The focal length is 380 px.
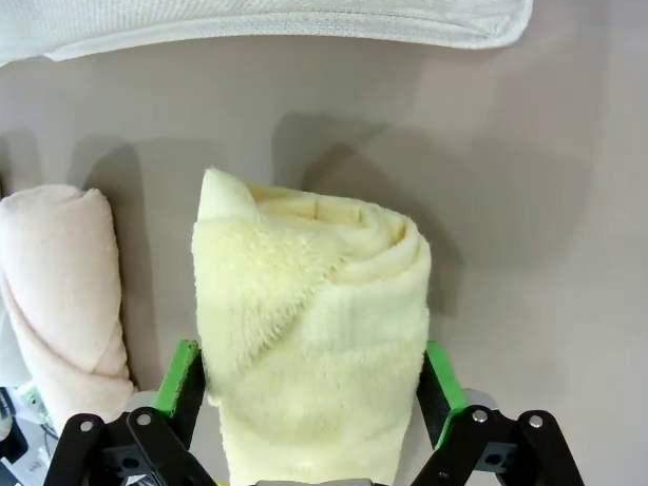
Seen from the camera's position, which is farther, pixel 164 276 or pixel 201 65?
pixel 164 276

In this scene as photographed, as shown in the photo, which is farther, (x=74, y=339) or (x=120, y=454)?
(x=74, y=339)

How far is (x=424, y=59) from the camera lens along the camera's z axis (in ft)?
0.419

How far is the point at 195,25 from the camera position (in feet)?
0.464

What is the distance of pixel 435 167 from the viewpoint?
0.459 feet

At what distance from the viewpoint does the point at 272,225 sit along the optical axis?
10.5 centimetres

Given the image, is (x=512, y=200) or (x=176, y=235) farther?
(x=176, y=235)

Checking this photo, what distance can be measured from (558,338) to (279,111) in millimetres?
157

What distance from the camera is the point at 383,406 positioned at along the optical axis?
0.114 m

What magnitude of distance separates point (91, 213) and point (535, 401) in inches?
9.65

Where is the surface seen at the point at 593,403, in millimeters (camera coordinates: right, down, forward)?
(137, 81, 147)

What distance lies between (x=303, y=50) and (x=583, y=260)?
0.467 ft

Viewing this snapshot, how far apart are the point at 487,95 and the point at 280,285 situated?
0.329 feet

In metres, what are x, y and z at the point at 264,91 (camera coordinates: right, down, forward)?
(-0.025, -0.064, 0.151)

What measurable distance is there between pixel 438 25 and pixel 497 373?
150 mm

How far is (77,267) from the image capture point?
6.48 inches

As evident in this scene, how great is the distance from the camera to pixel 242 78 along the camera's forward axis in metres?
0.153

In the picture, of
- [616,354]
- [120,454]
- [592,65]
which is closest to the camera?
[120,454]

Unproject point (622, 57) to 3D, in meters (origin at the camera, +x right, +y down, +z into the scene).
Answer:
(0.113, -0.070, 0.100)

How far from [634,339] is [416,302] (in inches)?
4.83

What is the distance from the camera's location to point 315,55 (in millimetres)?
140

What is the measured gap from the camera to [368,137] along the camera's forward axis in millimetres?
145

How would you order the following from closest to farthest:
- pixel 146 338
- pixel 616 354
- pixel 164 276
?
pixel 616 354 < pixel 164 276 < pixel 146 338
